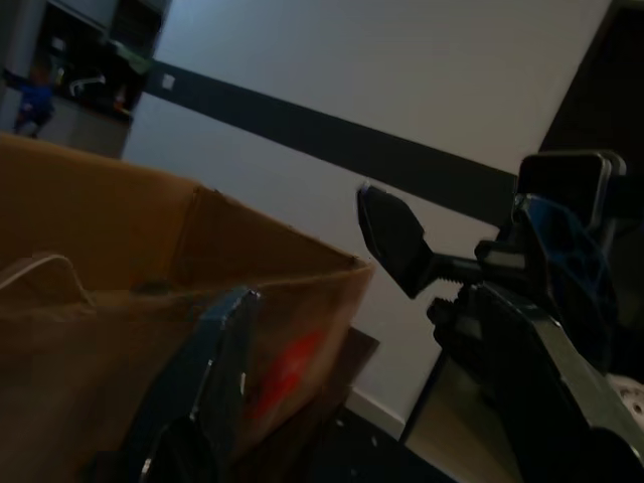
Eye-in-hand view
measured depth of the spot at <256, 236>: 50.2 cm
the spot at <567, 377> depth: 7.0 cm
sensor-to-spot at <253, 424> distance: 30.7 cm
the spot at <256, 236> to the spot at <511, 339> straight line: 43.4 cm
